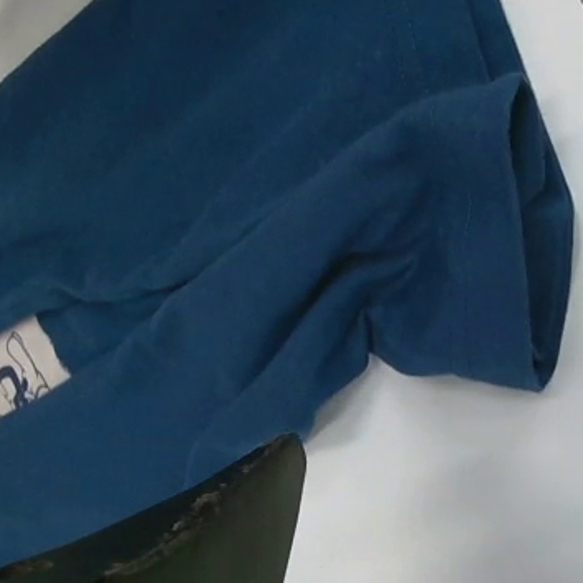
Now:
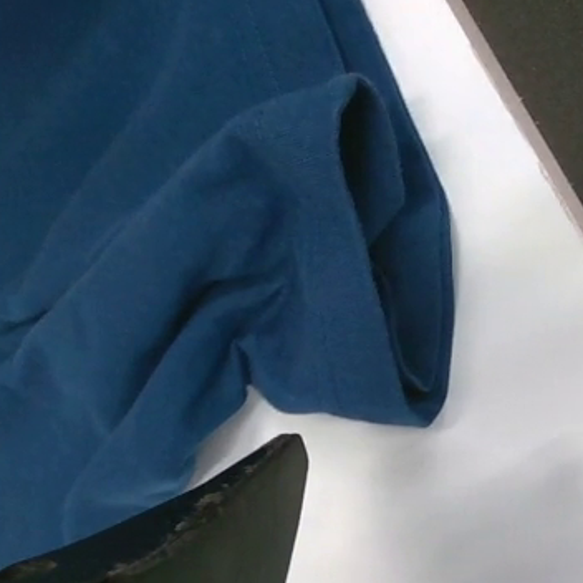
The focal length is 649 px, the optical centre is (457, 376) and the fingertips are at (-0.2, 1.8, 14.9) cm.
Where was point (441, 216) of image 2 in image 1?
[567, 204]
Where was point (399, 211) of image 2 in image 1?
[535, 196]
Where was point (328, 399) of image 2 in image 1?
[459, 362]
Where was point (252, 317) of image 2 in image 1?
[379, 289]
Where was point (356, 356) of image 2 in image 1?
[495, 322]
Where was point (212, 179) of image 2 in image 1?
[381, 159]
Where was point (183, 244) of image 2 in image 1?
[334, 220]
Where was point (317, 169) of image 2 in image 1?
[485, 154]
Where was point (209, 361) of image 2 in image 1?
[342, 326]
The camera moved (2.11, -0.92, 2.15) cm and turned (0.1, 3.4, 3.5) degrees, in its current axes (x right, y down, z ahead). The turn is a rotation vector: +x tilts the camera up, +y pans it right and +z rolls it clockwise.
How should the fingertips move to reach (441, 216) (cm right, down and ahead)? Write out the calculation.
Match in image 1: (567, 204)
Lens distortion: small
With the camera's turn undone = (567, 204) rotated by (-0.1, -3.4, -3.5) degrees = (517, 201)
Shift in x = 517 - 441 = 76 px
Pixels from centre = 517 - 457 = 60 px
Depth = (focal length * move right - pixels from centre * move ahead) / shift = (649 * 2.11 - 60 * 2.15) / 76 = (1369.39 - 129) / 76 = 1240.39 / 76 = 16.3 cm
Right of the camera = (x - centre x) * depth / focal length = (441 - 457) * 16.3 / 649 = -0.4 cm
Down from the camera = (y - centre y) * depth / focal length = (216 - 376) * 16.3 / 649 = -4.0 cm
From the fingertips = (right, down, depth) - fingertips = (-0.4, -4.0, 16.3) - (-0.2, 1.8, 14.9) = (-0.2, -5.8, 1.4) cm
Is that point where the fingertips would close? no
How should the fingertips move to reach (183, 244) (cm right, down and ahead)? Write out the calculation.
Match in image 1: (334, 220)
Lens distortion: small
With the camera's turn undone = (334, 220) rotated by (-0.1, -3.4, -3.5) degrees = (284, 228)
Shift in x = 284 - 183 = 101 px
Pixels from centre = 284 - 457 = -173 px
Depth = (focal length * move right - pixels from centre * move ahead) / shift = (649 * 2.11 - (-173) * 2.15) / 101 = (1369.39 - (-371.95)) / 101 = 1741.34 / 101 = 17.2 cm
Right of the camera = (x - centre x) * depth / focal length = (183 - 457) * 17.2 / 649 = -7.3 cm
Down from the camera = (y - centre y) * depth / focal length = (244 - 376) * 17.2 / 649 = -3.5 cm
From the fingertips = (right, down, depth) - fingertips = (-7.3, -3.5, 17.2) - (-0.2, 1.8, 14.9) = (-7.1, -5.3, 2.3) cm
Is that point where the fingertips would close? no
